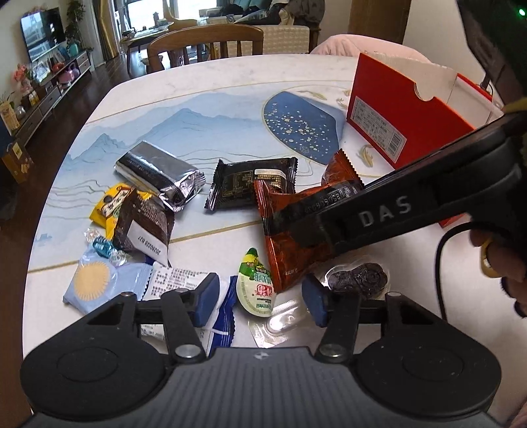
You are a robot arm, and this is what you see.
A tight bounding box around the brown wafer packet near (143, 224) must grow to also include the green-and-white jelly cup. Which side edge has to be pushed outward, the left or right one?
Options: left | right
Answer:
right
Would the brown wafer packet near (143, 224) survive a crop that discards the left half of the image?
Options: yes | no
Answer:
no
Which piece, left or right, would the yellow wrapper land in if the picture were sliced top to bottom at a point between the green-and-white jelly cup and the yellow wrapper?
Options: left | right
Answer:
left
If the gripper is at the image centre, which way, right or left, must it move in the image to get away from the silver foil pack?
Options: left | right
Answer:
right
